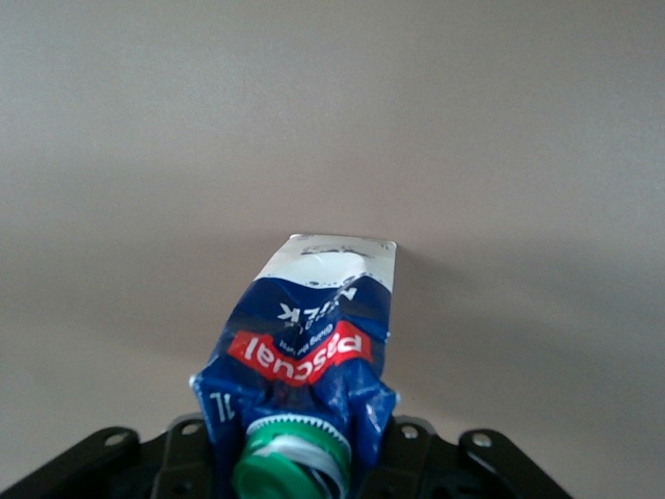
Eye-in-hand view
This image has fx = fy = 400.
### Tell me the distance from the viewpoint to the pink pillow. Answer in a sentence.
I'd need a view that shows the pink pillow, and this one doesn't.

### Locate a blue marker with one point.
This photo doesn't show any blue marker.

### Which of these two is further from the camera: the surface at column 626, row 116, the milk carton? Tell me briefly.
Farther: the surface at column 626, row 116

